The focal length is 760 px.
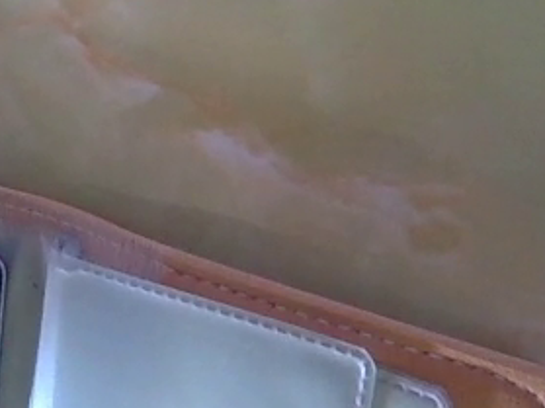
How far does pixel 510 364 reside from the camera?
9.9 cm

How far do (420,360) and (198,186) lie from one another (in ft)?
0.14

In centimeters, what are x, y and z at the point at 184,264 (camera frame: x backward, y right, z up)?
(-11.6, -1.3, -0.9)

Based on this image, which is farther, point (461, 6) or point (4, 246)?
point (4, 246)

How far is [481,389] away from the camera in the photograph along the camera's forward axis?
0.325 feet

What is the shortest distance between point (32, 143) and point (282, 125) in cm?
4.8

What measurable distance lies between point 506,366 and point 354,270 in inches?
0.92

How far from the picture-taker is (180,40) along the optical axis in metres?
0.11

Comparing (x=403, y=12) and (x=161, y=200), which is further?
(x=161, y=200)

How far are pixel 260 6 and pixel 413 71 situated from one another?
24 mm

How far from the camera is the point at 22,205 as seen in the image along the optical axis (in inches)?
5.04

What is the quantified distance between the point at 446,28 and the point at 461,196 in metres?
0.02

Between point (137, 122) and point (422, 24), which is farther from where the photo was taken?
point (137, 122)

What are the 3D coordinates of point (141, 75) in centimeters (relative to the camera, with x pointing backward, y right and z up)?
(-11.8, -2.1, 2.0)

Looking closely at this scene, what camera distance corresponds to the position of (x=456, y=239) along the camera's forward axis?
0.333 ft

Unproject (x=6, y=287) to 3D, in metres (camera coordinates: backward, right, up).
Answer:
(-0.127, -0.045, -0.014)

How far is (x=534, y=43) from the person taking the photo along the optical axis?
0.09m

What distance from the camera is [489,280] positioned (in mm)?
101

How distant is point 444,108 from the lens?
100 mm

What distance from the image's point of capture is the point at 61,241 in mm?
122

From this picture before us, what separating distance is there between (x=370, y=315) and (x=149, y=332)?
3.4 cm
